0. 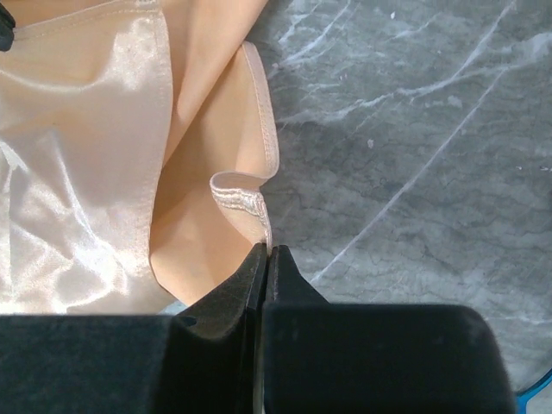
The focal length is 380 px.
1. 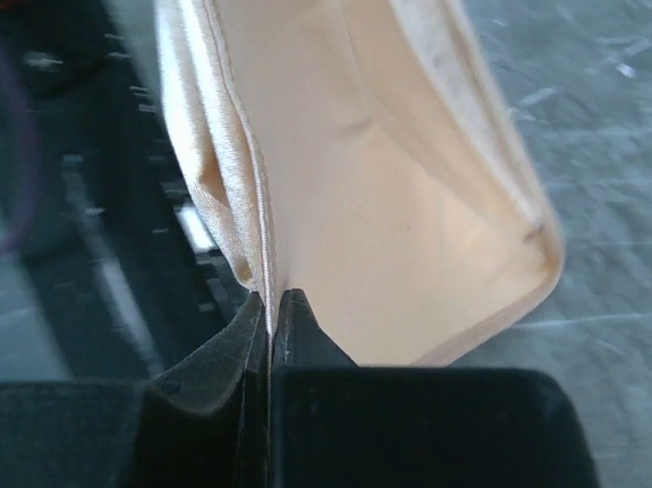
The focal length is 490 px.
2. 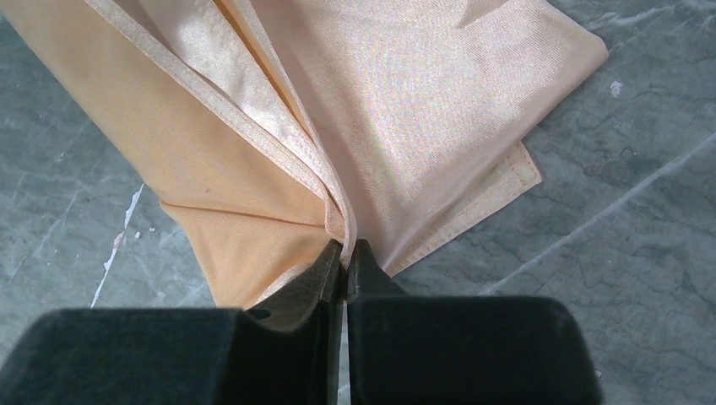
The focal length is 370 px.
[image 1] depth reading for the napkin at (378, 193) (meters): 0.284
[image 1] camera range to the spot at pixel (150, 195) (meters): 0.297
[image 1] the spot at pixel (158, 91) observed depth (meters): 0.301
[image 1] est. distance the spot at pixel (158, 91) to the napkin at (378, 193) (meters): 0.152
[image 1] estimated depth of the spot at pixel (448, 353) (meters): 0.281
